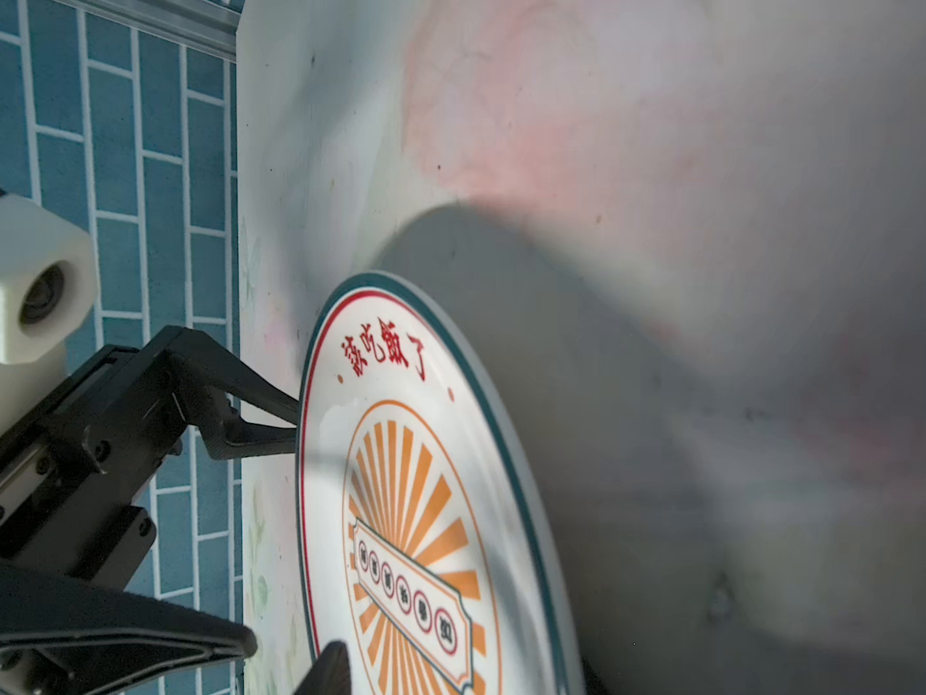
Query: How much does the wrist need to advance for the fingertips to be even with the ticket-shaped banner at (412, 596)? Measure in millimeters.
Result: 29 mm
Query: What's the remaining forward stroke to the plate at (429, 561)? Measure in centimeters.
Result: 2.6 cm
